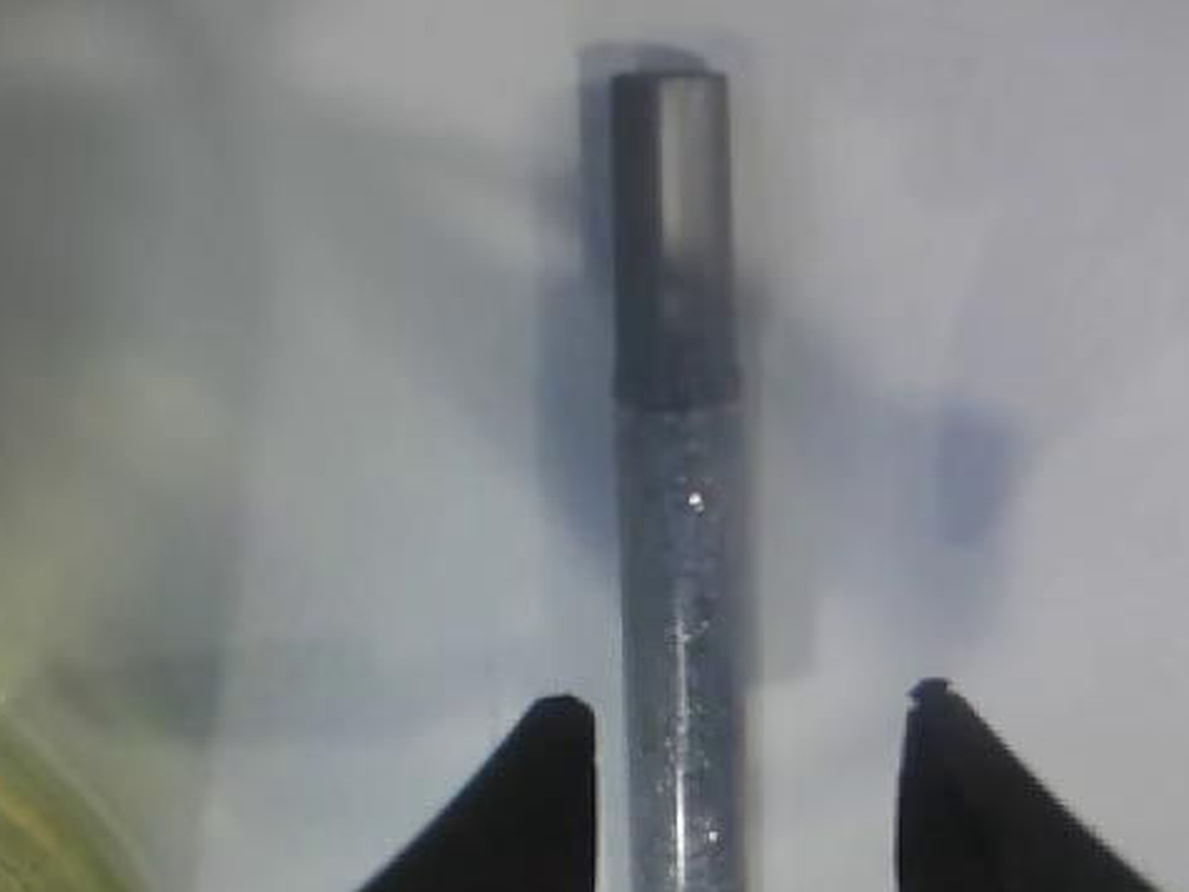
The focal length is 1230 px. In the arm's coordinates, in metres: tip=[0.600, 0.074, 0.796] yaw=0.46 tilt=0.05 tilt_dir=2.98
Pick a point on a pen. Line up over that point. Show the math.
Pen: at (680, 650)
Where the gripper would land: (752, 682)
Error right in the picture ≈ -0.009 m
Error up in the picture ≈ 0.004 m
Picture right, in the arm's axes = (cos(yaw), sin(yaw)) = (cos(0.46), sin(0.46)) = (0.896, 0.444)
Picture up, in the arm's axes = (-sin(yaw), cos(yaw)) = (-0.444, 0.896)
Move = error right · picture right + error up · picture up = -0.009 · (0.896, 0.444) + 0.004 · (-0.444, 0.896) = (-0.010, 0.000) m
Goal = tip + move = (0.600, 0.074) + (-0.010, 0.000) = (0.590, 0.074) m
Length of the move = √((-0.010)² + 0.000²) = 0.010 m
Lined up already (within 0.02 m)? 0.010 < 0.02, so yes
